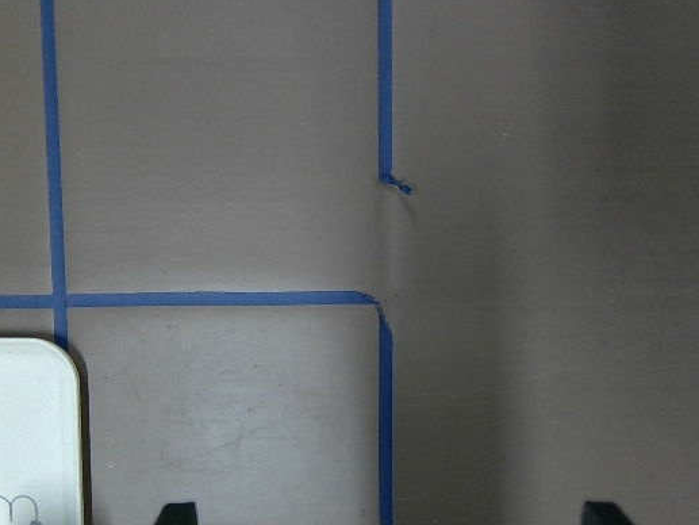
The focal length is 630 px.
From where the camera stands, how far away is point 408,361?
18.07 inches

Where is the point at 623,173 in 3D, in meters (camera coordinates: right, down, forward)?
(0.196, -0.063, 0.452)

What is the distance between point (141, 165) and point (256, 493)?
0.839 feet

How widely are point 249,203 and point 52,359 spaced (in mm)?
186

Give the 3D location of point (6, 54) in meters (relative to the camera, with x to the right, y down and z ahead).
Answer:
(-0.245, -0.148, 0.452)

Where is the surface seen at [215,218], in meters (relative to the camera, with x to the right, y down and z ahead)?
(-0.097, -0.032, 0.456)

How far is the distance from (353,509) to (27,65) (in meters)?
0.401

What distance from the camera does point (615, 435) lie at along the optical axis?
18.10 inches

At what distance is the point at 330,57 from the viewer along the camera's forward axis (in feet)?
1.479

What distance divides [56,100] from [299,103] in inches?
6.87

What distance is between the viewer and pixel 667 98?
17.73 inches

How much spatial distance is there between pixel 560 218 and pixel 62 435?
0.399m

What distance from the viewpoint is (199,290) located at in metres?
0.458

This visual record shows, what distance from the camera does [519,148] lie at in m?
0.452

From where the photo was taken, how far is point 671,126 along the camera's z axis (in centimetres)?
45.1

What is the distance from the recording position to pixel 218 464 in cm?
46.3

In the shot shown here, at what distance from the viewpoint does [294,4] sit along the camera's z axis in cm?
45.0

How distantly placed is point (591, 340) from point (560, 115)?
16.3 centimetres
